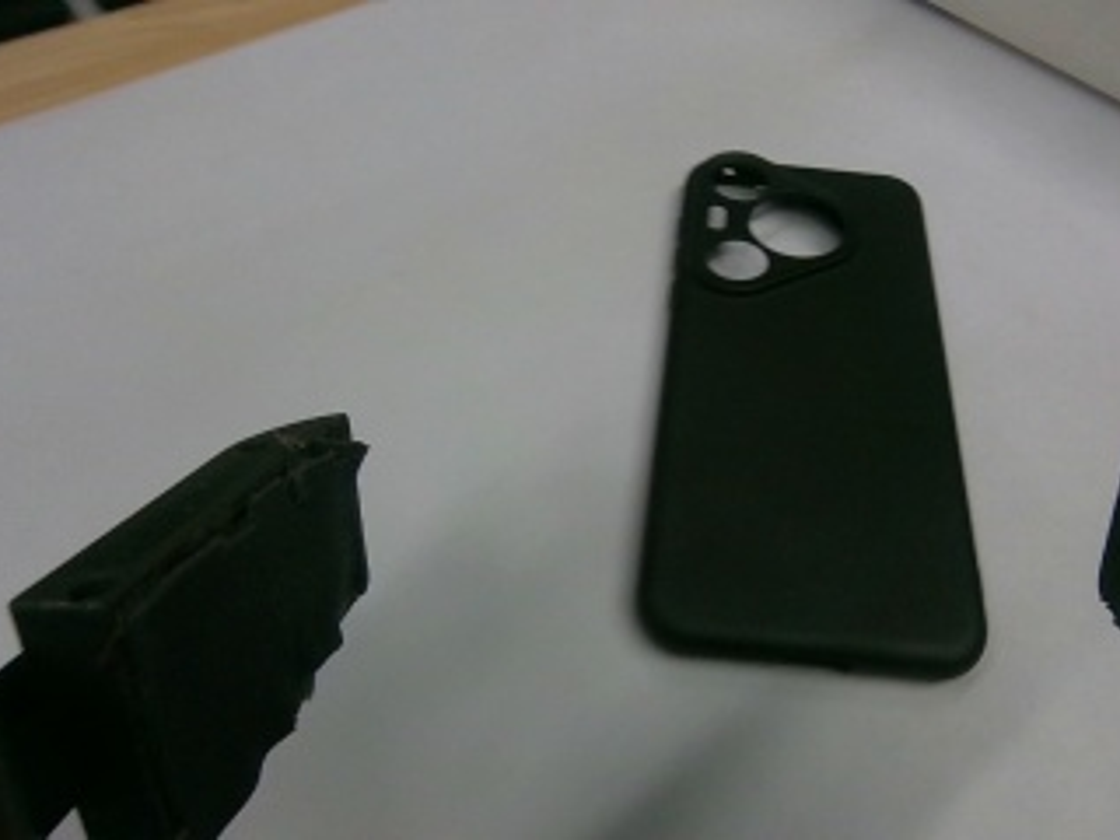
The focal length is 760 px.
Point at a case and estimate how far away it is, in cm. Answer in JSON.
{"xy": [813, 411], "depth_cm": 19.4}
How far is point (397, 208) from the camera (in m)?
0.25
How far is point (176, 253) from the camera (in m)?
0.23
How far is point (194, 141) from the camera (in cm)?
26.1
